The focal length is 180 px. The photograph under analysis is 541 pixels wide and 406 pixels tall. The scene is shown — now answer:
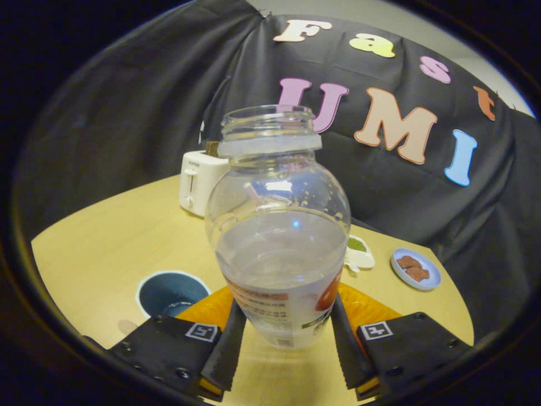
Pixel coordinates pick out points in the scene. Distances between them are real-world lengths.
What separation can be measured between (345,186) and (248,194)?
2.448ft

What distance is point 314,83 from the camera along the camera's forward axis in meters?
0.656

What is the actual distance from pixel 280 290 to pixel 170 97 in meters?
0.911

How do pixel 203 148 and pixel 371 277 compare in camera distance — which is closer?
pixel 371 277

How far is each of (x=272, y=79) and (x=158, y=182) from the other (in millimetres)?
745

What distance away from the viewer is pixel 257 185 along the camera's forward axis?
0.228 feet

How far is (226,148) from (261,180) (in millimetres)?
22

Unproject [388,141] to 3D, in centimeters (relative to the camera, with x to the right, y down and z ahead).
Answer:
(47.4, -29.8, 60.8)

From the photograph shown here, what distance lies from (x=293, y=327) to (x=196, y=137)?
95.7cm

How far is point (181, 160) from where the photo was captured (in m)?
0.824

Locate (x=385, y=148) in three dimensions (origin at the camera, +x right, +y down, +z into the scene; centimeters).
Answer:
(46.2, -26.7, 62.0)

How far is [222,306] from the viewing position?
9.8 centimetres

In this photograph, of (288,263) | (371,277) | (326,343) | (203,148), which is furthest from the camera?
(203,148)

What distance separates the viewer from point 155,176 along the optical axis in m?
0.755

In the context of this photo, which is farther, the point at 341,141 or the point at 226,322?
the point at 341,141

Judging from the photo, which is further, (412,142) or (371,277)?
(412,142)

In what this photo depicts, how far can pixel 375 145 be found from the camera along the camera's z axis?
0.636m

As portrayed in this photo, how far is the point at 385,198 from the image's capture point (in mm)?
674

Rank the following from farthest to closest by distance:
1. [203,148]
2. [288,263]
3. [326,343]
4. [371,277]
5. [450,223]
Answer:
[203,148] > [450,223] > [371,277] > [326,343] > [288,263]

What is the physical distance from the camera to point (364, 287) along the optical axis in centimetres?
29.7

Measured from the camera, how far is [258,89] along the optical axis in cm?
74.5

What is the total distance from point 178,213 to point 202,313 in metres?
0.411

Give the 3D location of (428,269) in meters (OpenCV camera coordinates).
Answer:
(0.456, 0.221, 0.358)
